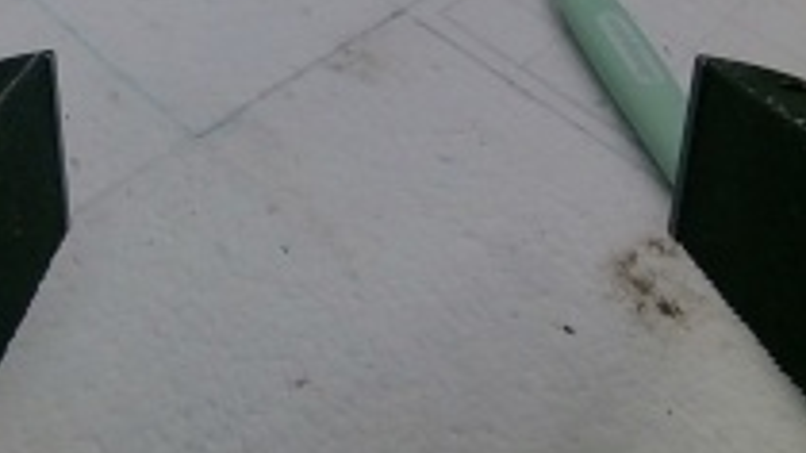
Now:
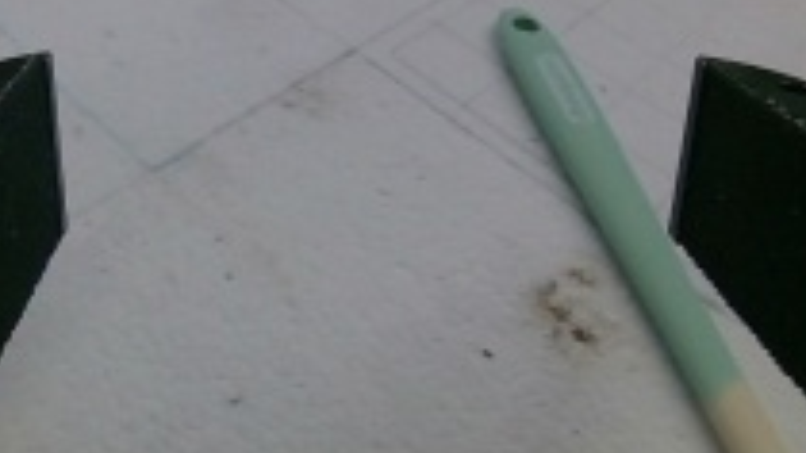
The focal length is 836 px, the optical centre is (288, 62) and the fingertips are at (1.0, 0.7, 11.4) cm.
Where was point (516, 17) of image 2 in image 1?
out of view
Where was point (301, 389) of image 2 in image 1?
[370, 369]
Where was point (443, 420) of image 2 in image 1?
[526, 401]
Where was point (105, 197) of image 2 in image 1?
[146, 166]
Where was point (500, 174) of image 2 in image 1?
[567, 139]
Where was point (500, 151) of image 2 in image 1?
[565, 115]
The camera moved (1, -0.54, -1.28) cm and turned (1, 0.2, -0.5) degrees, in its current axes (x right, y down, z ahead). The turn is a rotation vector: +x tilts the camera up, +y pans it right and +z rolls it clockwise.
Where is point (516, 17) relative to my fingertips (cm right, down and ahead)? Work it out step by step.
Same point in image 1: out of view, so can't triangulate
Depth by eye ≈ 22.1 cm
Right of the camera = (x - centre x) · depth / focal length = (516 - 288) · 22.1 / 836 = 6.0 cm
Down from the camera = (y - centre y) · depth / focal length = (17 - 62) · 22.1 / 836 = -1.2 cm
From the fingertips = (right, down, depth) - fingertips = (6.0, -1.2, 22.1) - (1.0, 0.7, 11.4) = (5.0, -1.9, 10.7) cm
Between the fingers? no
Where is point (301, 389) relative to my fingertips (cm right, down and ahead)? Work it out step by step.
Same point in image 1: (370, 369)
Lens distortion: small
Corrected for the turn = (370, 369) rotated by (-1, -0.2, 0.5) degrees = (365, 386)
Disparity in x = 365 - 301 = 64 px
Pixels from centre = 365 - 288 = 77 px
Depth = (focal length · move right - pixels from centre · move ahead) / disparity = (836 · 1 - 77 · (-1.28)) / 64 = (836 - (-98.56)) / 64 = 934.56 / 64 = 14.6 cm
Right of the camera = (x - centre x) · depth / focal length = (301 - 288) · 14.6 / 836 = 0.2 cm
Down from the camera = (y - centre y) · depth / focal length = (389 - 62) · 14.6 / 836 = 5.7 cm
From the fingertips = (right, down, depth) - fingertips = (0.2, 5.7, 14.6) - (1.0, 0.7, 11.4) = (-0.8, 5.0, 3.2) cm
Between the fingers? no
